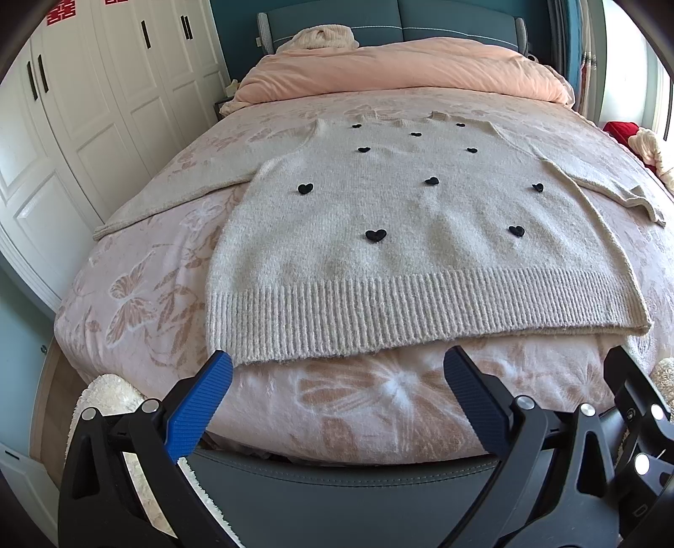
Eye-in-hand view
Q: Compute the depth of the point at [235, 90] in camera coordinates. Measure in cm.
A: 143.5 centimeters.
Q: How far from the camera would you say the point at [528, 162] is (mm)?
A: About 318 millimeters from the camera.
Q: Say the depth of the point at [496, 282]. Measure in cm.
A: 18.5 centimeters.
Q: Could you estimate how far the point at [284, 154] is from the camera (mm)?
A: The point at [284, 154] sits about 421 millimeters away.
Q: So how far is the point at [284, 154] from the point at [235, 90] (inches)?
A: Around 64.9 inches.
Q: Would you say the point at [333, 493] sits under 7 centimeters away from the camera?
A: No
